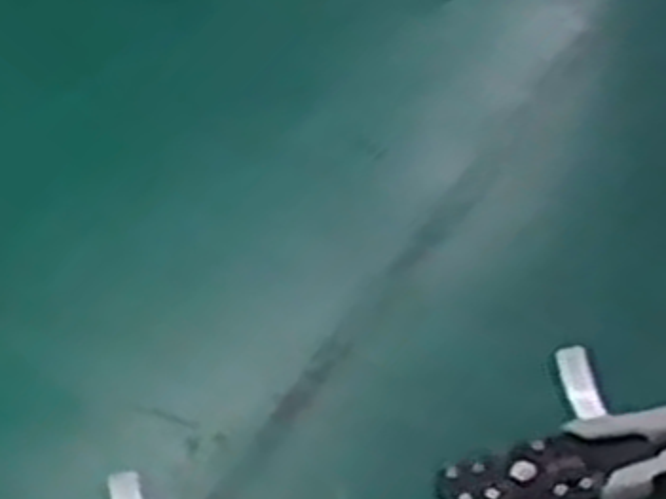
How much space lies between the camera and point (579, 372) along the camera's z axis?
0.810 m

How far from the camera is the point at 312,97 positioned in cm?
104.6

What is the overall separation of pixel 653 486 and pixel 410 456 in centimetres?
11.7

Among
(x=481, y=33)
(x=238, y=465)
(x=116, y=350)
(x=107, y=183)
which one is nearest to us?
(x=238, y=465)

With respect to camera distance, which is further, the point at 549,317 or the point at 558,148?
the point at 558,148

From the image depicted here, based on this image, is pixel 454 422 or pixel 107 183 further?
pixel 107 183

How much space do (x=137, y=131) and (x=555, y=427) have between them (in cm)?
38.8

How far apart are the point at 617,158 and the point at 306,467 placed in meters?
0.391

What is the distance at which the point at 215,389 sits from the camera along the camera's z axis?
2.613 feet

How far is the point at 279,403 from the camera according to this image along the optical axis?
0.803 metres

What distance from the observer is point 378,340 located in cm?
83.9

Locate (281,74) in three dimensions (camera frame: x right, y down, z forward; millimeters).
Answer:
(-36, -124, 1065)

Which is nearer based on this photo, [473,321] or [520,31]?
[473,321]

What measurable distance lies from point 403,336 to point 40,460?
216 mm

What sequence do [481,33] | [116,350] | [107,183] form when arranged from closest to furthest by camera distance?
[116,350] < [107,183] < [481,33]

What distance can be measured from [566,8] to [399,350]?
1.425 ft

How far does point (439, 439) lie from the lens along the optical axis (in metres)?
0.778

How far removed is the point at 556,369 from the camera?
0.824 meters

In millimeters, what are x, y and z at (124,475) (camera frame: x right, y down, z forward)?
(-103, 112, 733)

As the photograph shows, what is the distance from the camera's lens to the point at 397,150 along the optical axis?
102.9 centimetres

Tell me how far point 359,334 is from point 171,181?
21.8 cm

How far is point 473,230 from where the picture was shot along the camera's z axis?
0.959 m

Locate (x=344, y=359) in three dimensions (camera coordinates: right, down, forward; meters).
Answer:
(0.006, 0.060, 0.824)
